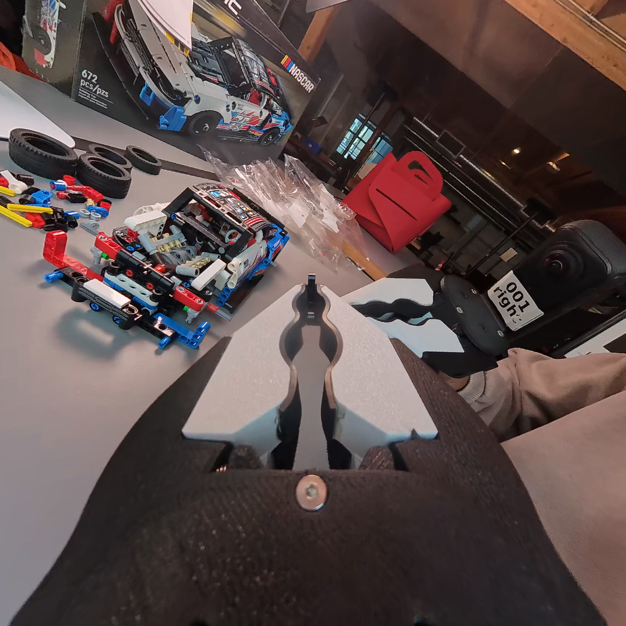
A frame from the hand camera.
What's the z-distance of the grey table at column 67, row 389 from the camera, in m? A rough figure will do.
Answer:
0.14
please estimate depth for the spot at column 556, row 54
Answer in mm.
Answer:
2717
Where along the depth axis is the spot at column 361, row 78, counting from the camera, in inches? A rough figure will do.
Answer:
169
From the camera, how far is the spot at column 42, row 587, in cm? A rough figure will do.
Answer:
4
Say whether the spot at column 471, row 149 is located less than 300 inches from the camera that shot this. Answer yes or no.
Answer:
Yes.
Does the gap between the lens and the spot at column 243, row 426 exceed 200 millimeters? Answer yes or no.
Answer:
No.
